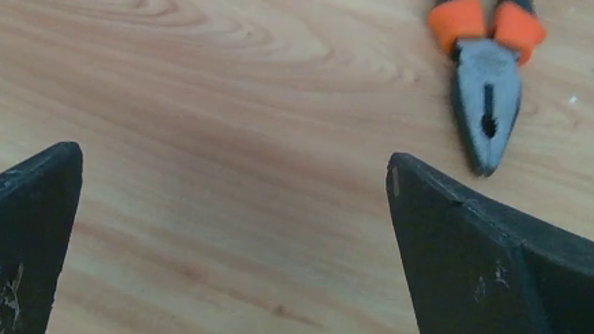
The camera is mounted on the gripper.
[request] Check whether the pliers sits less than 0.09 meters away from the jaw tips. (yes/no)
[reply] no
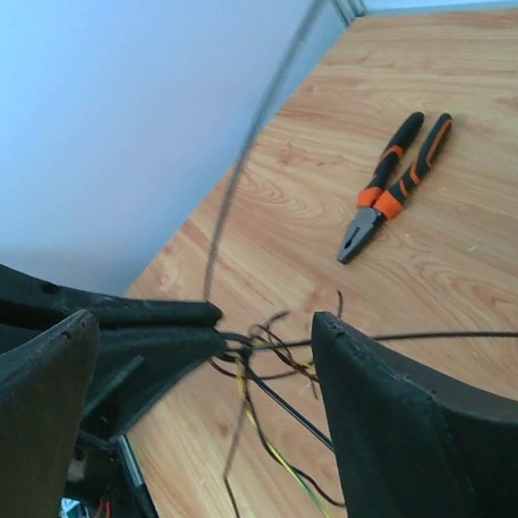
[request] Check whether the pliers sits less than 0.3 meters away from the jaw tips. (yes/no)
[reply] no
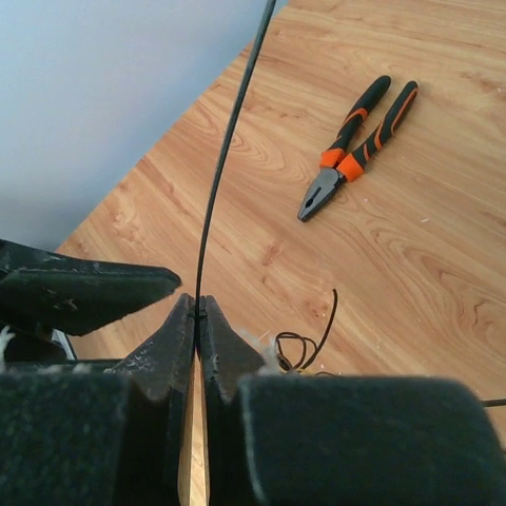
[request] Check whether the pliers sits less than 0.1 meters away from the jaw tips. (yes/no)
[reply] no
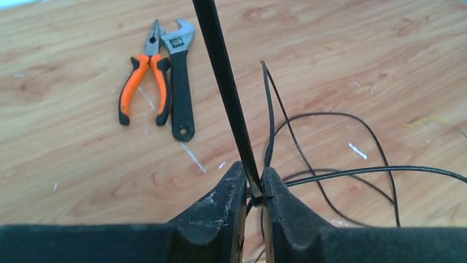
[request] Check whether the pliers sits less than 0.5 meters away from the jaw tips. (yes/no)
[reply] yes
